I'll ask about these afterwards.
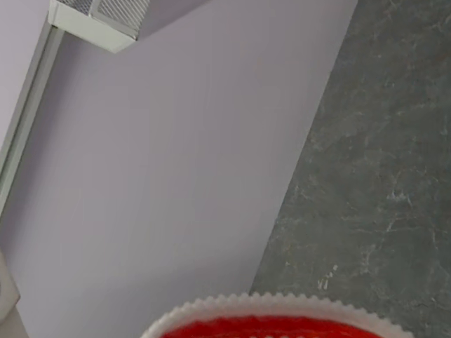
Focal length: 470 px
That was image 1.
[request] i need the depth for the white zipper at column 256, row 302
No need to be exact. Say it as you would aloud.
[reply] five inches
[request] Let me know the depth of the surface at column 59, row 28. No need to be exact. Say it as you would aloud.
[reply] twenty-four inches
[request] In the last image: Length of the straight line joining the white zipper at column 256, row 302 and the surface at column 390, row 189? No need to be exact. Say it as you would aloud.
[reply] sixteen inches
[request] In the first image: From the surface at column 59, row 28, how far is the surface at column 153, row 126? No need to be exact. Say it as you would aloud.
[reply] seven inches
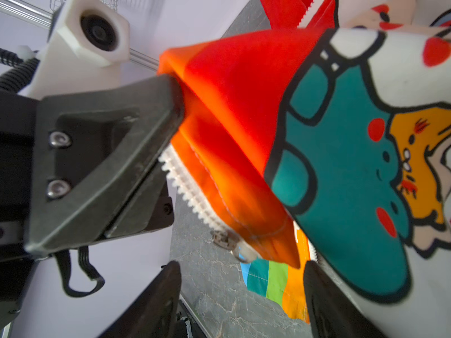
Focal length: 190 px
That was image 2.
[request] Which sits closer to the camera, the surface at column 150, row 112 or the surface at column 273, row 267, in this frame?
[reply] the surface at column 150, row 112
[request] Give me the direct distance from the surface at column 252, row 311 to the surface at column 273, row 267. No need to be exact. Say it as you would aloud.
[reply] four inches
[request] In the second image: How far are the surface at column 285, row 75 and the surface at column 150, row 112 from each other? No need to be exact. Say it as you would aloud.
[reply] two inches
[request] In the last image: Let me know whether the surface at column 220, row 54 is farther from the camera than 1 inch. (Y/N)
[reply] Y
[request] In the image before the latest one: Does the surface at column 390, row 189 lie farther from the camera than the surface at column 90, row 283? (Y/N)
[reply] N
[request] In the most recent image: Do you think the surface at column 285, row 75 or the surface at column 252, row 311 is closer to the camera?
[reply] the surface at column 285, row 75
